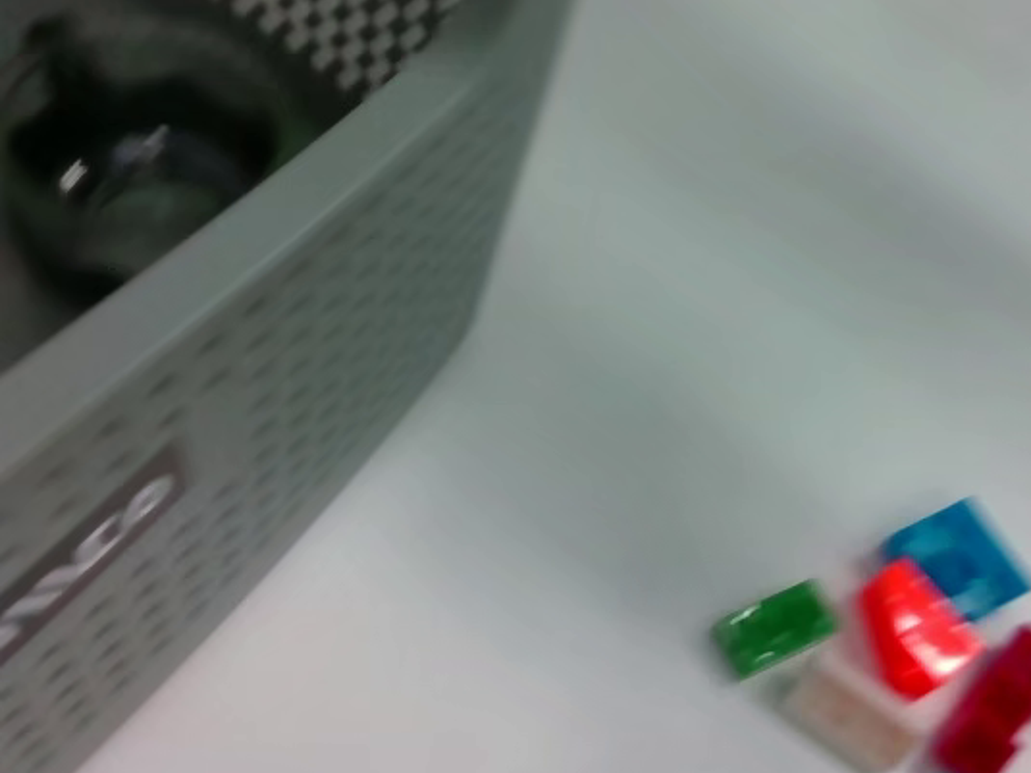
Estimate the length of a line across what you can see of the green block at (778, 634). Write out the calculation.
Physical size ≈ 1.5 cm
Edges: (763, 602), (789, 656)
Size in pixels = √((789 − 763)² + (656 − 602)²) = 60 px
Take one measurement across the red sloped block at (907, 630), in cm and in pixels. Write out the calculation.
Physical size ≈ 2.5 cm
Edges: (877, 656), (947, 598)
Size in pixels = √((947 − 877)² + (656 − 598)²) = 91 px
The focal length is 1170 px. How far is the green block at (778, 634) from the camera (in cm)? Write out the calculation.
Depth = focal length × physical size ÷ size in pixels = 1170 × 1.5 ÷ 60 = 29.2 cm
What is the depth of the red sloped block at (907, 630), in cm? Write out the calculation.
Depth = focal length × physical size ÷ size in pixels = 1170 × 2.5 ÷ 91 = 32.1 cm
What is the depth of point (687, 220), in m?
0.400
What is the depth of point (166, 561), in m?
0.222
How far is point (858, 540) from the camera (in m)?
0.343
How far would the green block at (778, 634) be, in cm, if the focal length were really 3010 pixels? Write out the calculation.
Depth = focal length × physical size ÷ size in pixels = 3010 × 1.5 ÷ 60 = 75.2 cm
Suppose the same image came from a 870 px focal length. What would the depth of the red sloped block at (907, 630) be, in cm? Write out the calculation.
Depth = focal length × physical size ÷ size in pixels = 870 × 2.5 ÷ 91 = 23.9 cm
